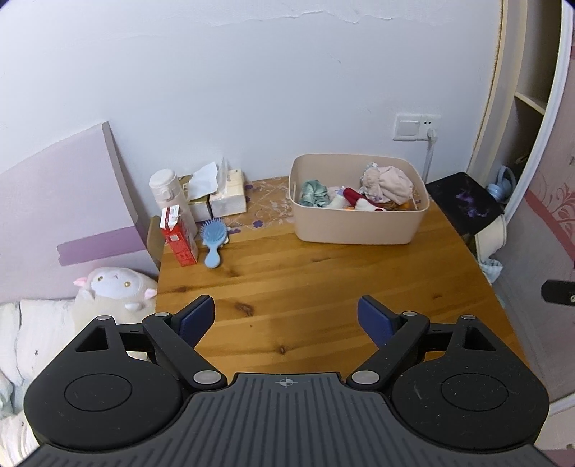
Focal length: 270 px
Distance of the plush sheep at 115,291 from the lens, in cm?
Roughly 54.8 cm.
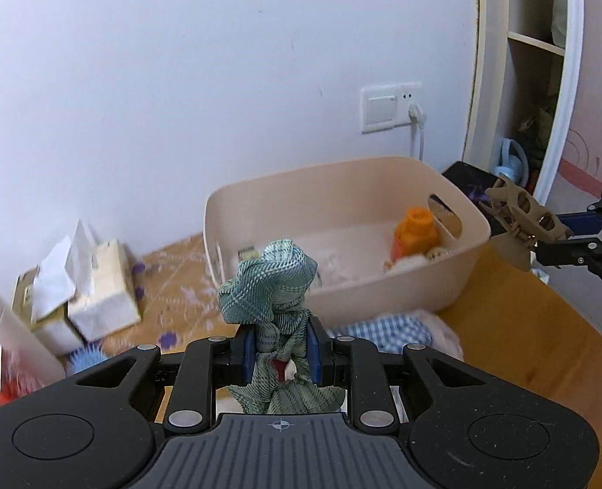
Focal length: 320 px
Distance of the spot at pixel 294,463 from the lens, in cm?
Roughly 4.9 cm.
